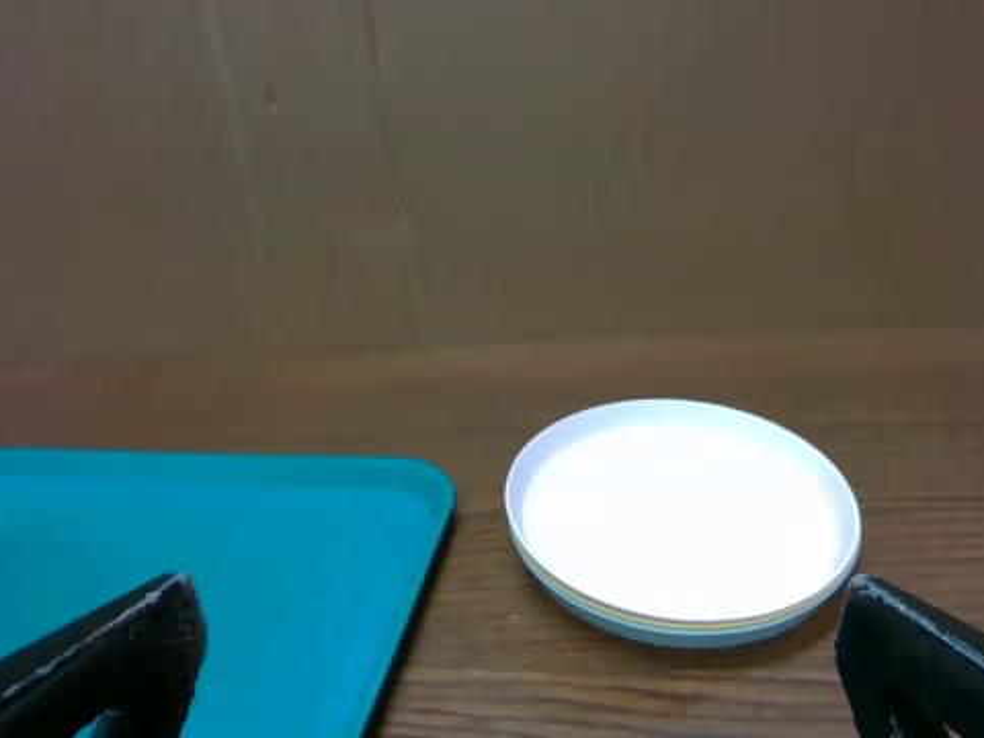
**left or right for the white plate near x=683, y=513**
Aligning the TCP with the white plate near x=683, y=513 requires a shift to the right.

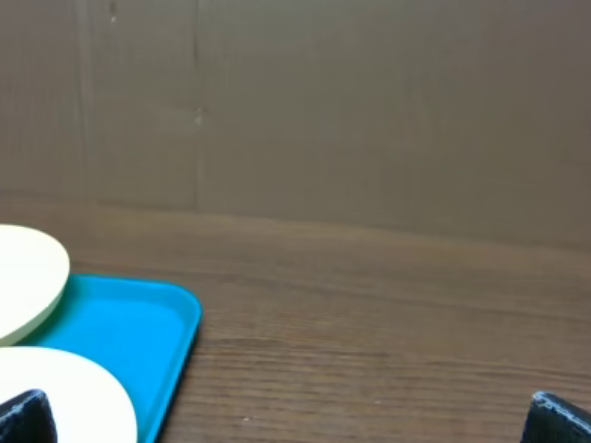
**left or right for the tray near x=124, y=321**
Aligning the TCP with the tray requires a shift to the left.

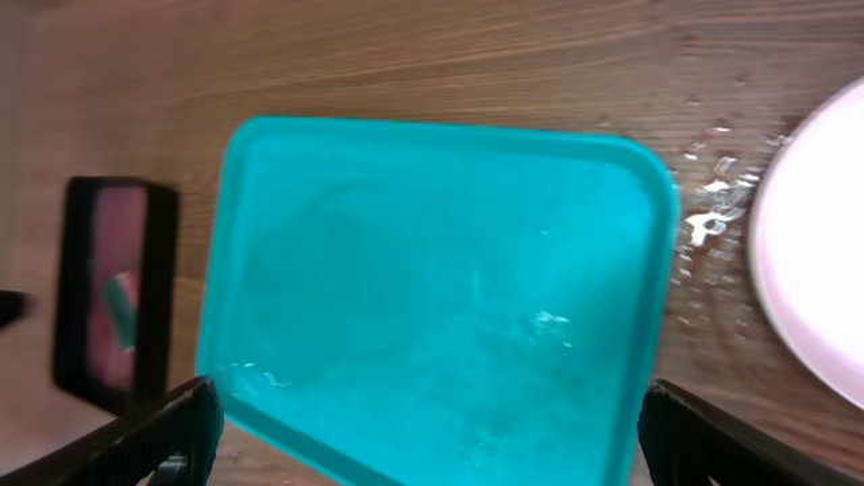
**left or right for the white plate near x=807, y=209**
Aligning the TCP with the white plate near x=807, y=209 requires a shift to the right.

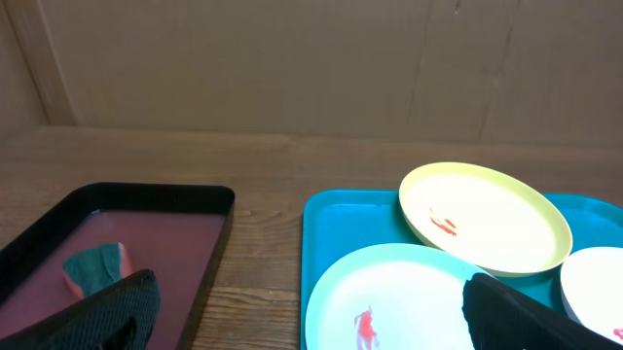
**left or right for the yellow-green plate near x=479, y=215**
Aligning the TCP with the yellow-green plate requires a shift to the right.

